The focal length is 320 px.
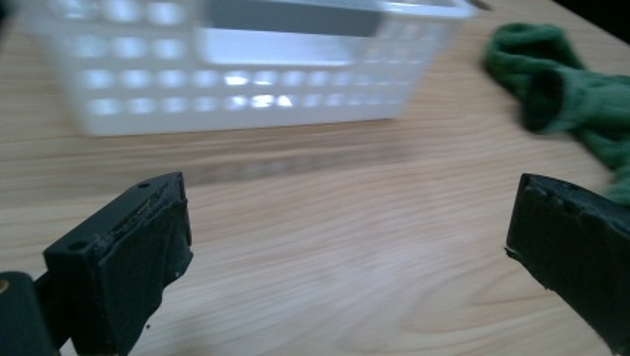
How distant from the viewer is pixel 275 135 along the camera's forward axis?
0.648 ft

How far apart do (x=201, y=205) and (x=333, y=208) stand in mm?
66

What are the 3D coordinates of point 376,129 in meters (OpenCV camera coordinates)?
(0.042, -0.034, 0.223)

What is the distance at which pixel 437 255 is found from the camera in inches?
6.50

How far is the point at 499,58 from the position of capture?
1.032 feet

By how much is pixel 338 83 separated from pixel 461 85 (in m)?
0.167

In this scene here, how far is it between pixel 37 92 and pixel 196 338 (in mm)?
167

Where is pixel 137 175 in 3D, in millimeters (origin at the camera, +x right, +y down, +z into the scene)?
(-88, -1, 159)

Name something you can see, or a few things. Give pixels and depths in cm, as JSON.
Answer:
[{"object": "green sleeve", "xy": [571, 95], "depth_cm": 25.4}, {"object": "white basket", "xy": [223, 67], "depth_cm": 15.8}]

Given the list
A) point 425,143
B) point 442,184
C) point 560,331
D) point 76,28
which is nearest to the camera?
point 76,28

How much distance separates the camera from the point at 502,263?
0.562ft

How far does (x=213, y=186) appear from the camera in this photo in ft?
0.537

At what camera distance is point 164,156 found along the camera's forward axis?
0.555ft

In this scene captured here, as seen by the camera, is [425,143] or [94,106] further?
[425,143]

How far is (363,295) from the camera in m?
0.142

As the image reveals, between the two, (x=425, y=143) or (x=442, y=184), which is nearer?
(x=442, y=184)

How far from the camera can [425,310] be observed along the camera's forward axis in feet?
0.473

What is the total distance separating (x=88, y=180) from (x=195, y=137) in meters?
0.056
